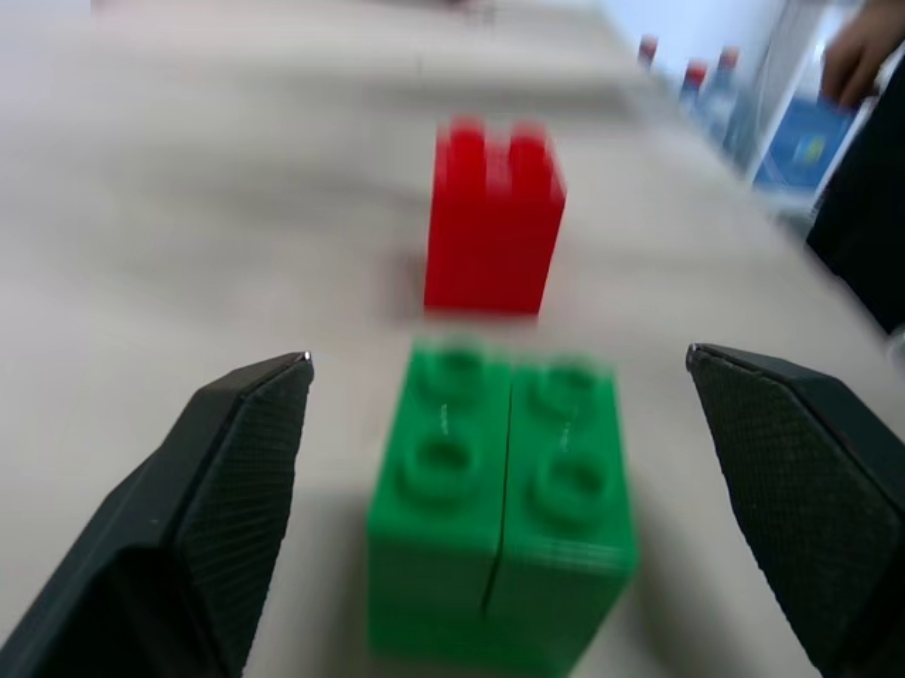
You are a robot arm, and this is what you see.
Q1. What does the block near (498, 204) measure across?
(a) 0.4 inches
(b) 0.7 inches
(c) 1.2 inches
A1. (c) 1.2 inches

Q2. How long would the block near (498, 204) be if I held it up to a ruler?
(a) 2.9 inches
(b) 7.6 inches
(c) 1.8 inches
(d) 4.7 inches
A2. (c) 1.8 inches

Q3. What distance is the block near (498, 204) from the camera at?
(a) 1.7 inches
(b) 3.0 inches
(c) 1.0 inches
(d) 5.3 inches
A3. (d) 5.3 inches

